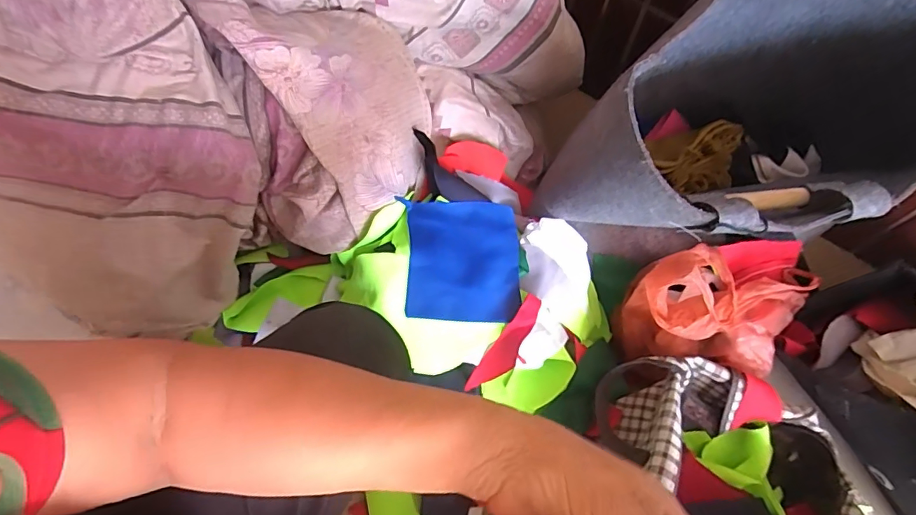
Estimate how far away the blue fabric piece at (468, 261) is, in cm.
63.4
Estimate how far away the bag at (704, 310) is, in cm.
67.7
